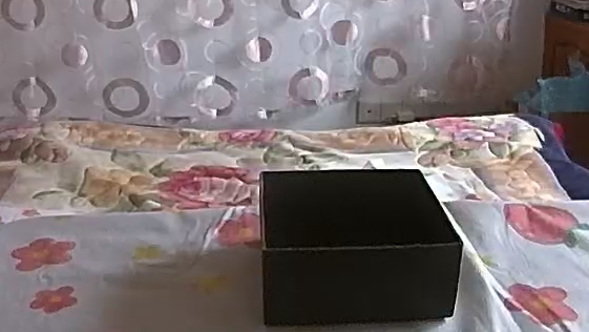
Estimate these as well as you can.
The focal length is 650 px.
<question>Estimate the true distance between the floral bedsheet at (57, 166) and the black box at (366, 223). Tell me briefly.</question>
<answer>Best guess: 981mm.</answer>
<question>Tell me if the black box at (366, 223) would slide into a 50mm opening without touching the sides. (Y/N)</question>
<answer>N</answer>
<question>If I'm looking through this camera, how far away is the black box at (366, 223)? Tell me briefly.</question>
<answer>That's 510mm.</answer>
